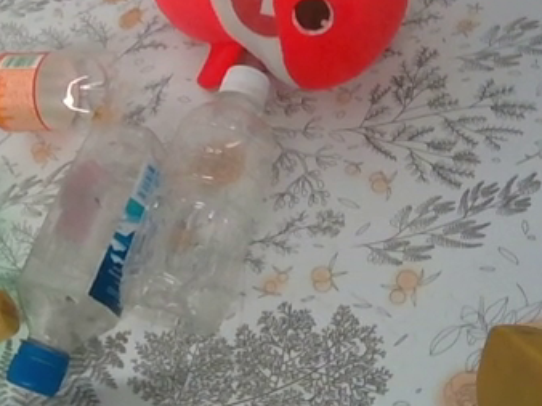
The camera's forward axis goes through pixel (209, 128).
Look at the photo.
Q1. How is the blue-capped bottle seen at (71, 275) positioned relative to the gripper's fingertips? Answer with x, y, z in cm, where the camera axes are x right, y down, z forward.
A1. (-7.8, 4.7, 25.7)

